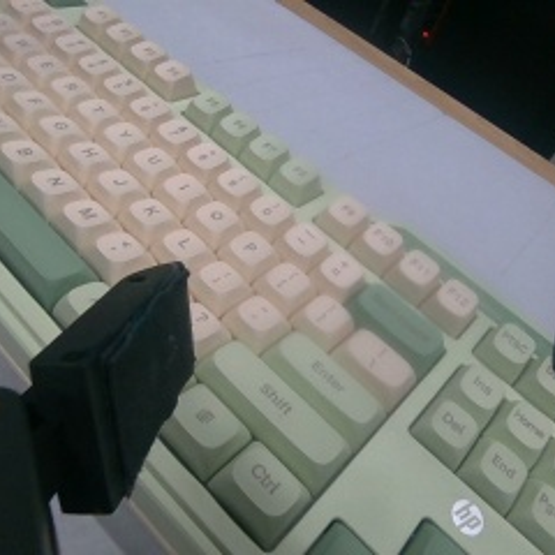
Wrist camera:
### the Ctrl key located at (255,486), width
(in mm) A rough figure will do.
21

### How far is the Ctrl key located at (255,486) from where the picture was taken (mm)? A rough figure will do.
127

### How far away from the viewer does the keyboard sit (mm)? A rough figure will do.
155

